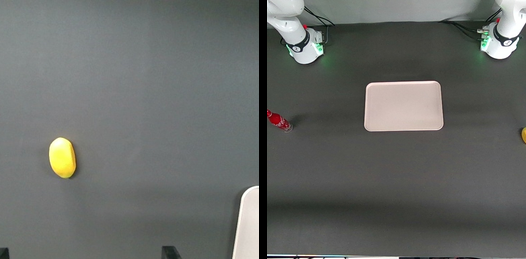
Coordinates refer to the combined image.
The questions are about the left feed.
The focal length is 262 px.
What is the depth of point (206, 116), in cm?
54.4
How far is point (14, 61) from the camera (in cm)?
53.8
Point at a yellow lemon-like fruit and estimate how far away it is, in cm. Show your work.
Pixel: (63, 158)
Edges: (62, 137), (62, 177)
Size in the image = 177 - 137 = 40 px
Physical size ≈ 8.5 cm
Depth = focal length × physical size / size in the image = 262 × 8.5 / 40 = 55.7 cm
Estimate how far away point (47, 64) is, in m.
0.54
